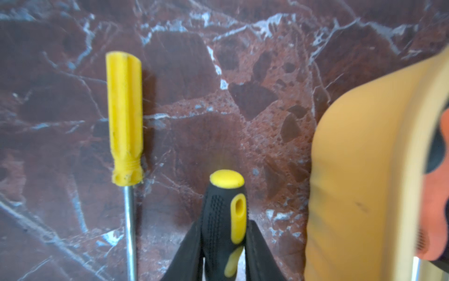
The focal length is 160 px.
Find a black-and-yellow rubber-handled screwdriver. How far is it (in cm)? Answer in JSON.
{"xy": [223, 216], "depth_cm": 7.6}
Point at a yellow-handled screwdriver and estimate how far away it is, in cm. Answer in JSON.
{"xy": [124, 65], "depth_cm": 8.1}
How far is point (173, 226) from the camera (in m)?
0.11
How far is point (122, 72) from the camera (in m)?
0.08
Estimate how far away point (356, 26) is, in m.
0.11
